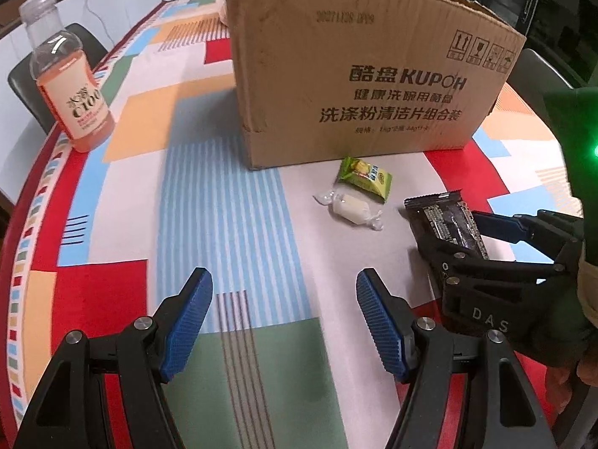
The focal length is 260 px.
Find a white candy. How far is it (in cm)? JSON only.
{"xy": [356, 210], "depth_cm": 17.8}
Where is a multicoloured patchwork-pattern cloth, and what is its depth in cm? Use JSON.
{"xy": [286, 380], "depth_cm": 12.5}
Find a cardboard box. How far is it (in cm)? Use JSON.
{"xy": [356, 60], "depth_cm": 13.1}
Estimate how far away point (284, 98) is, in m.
0.150
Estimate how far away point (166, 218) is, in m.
0.184
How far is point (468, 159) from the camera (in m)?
0.224
